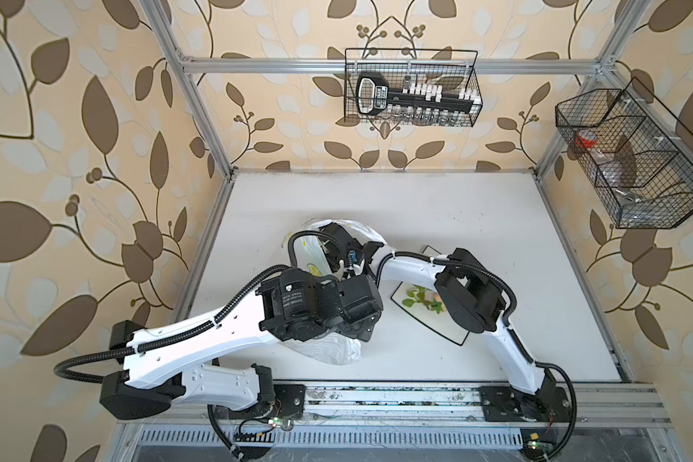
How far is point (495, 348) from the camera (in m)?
0.610
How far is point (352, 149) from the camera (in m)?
1.195
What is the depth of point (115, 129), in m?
0.732
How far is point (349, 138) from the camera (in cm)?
115.3
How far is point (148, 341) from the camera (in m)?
0.396
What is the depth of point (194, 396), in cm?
50.9
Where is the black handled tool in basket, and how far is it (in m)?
(374, 95), 0.859 m
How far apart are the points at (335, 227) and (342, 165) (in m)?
0.529
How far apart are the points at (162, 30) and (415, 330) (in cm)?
102.6
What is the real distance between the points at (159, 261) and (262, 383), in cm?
44.6
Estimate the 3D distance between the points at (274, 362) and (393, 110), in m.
0.730
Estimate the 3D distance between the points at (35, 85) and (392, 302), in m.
0.853
